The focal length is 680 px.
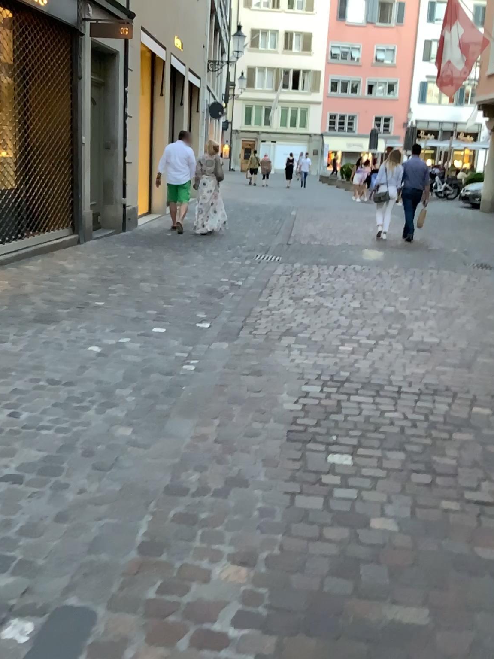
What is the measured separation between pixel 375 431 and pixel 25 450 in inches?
64.2

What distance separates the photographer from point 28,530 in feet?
7.71

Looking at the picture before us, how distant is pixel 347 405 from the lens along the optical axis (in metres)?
3.70

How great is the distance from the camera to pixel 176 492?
2.70 m

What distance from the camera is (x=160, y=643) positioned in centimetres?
185

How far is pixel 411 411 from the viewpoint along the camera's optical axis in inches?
143

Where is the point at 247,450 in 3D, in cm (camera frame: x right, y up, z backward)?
(0, -54, -310)

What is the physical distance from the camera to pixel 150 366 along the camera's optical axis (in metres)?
4.21

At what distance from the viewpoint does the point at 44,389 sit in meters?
3.65

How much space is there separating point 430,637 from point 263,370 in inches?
95.5

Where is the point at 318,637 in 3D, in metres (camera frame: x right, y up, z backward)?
(0.19, -0.83, -1.91)

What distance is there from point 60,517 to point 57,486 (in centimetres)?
24

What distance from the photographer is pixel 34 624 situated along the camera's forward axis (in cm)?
191

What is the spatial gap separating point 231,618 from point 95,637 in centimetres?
37

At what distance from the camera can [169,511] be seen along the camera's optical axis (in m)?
2.55

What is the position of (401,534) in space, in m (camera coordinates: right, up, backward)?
(0.54, -0.72, -2.46)
